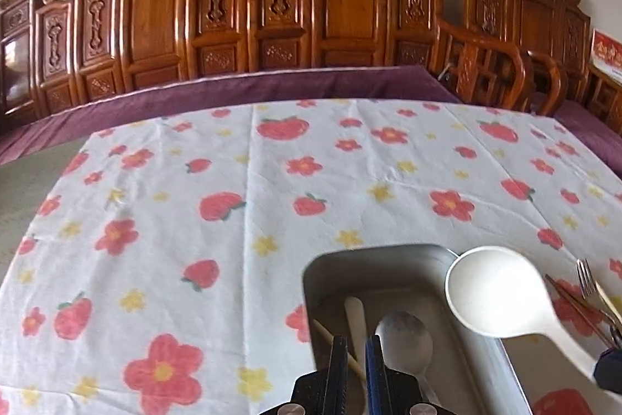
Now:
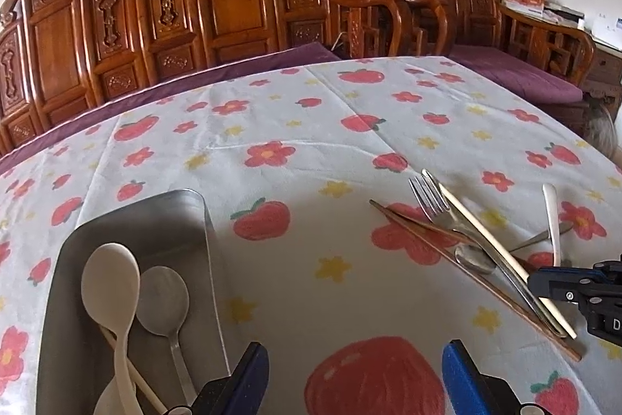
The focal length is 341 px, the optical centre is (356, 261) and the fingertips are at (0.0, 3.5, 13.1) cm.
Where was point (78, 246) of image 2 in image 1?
[317, 275]
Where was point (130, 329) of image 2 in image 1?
[366, 365]
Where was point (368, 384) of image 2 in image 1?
out of view
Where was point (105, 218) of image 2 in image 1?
[349, 253]
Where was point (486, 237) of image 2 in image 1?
[620, 320]
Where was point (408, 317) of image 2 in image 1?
[578, 375]
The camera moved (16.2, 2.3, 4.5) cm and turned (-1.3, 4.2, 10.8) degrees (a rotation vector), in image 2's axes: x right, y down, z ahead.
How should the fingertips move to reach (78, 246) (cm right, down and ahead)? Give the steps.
Same point in image 1: (317, 275)
Lens distortion: too large to triangulate
Depth by eye ≈ 19.0 cm
Right of the camera ≈ -20.7 cm
Down from the camera ≈ -1.1 cm
From the fingertips = (right, down, depth) - fingertips = (-20.7, -1.1, 19.0) - (0.0, 3.5, 13.1) = (-20.7, -4.6, 5.9) cm
If I closed now, would that point be between the fingertips? no
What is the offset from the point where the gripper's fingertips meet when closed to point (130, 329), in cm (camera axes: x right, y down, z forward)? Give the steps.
Same point in image 1: (366, 365)
Lens distortion: too large to triangulate
Depth by eye ≈ 19.8 cm
Right of the camera ≈ -15.9 cm
Down from the camera ≈ 4.8 cm
From the fingertips = (right, down, depth) - fingertips = (-15.9, 4.8, 19.8) - (0.0, 3.5, 13.1) = (-15.9, 1.3, 6.7) cm
If I closed now, would that point be between the fingertips? no
